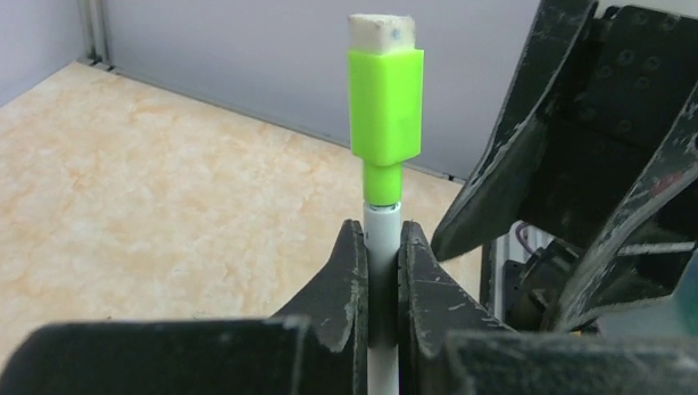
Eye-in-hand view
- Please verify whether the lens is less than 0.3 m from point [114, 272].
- No
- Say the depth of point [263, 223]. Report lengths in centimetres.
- 65.3 cm
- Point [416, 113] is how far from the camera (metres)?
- 0.107 m
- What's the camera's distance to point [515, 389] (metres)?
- 0.035 m
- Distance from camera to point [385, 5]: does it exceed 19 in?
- Yes
